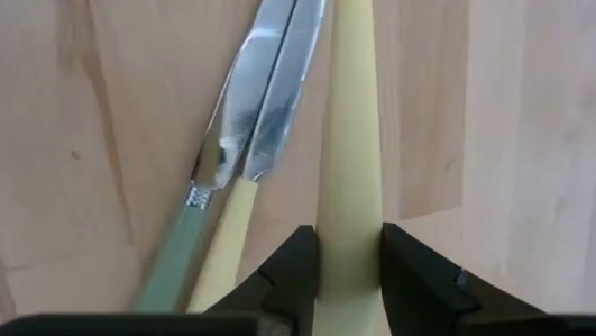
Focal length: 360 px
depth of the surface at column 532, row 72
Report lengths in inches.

9

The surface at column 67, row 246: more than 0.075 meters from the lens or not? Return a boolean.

true

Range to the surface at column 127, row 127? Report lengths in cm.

16

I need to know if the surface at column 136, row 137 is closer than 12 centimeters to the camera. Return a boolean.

false

